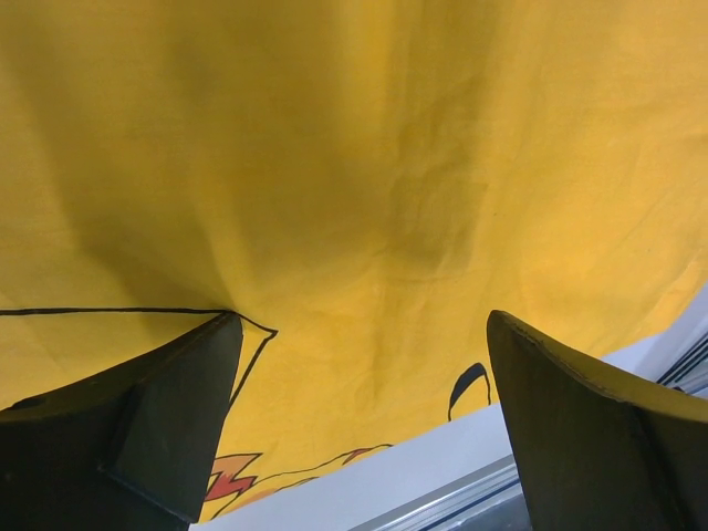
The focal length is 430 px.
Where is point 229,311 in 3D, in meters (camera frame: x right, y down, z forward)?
(-0.044, 0.015, 0.144)

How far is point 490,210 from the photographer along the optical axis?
16.6 cm

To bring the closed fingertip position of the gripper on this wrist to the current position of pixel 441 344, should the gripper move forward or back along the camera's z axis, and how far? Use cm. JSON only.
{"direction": "forward", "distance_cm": 6.9}

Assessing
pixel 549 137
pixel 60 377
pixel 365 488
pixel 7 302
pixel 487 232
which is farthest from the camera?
pixel 365 488

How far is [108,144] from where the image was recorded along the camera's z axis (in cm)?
9.7

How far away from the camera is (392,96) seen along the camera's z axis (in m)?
0.12

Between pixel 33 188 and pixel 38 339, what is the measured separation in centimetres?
4.9

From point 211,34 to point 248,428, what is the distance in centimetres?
16.2

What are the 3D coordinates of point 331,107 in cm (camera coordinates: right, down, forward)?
(-0.7, -4.1, 11.3)

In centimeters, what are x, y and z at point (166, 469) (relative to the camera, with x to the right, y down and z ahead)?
(-4.3, 4.5, 9.4)

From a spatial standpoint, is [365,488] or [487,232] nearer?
[487,232]

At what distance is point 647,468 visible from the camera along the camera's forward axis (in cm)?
6.4

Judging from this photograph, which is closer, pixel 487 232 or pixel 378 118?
pixel 378 118

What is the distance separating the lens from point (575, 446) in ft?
0.28

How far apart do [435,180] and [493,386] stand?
187mm

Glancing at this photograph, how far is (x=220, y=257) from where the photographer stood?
12.9cm

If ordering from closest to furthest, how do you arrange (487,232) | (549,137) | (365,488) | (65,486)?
(65,486) → (549,137) → (487,232) → (365,488)

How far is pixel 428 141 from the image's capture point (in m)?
0.13

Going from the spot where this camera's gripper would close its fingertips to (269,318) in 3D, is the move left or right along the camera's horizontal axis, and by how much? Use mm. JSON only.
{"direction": "left", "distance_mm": 33}

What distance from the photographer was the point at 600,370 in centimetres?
9.1

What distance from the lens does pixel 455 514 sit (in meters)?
0.47

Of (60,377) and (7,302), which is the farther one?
(60,377)

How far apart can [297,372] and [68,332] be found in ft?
0.28

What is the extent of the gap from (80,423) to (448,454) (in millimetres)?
322

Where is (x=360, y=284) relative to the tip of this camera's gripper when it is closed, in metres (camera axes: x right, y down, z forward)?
(-0.001, -0.012, 0.013)

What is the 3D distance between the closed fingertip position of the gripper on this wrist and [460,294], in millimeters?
64

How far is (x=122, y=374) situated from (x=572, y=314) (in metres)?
0.25
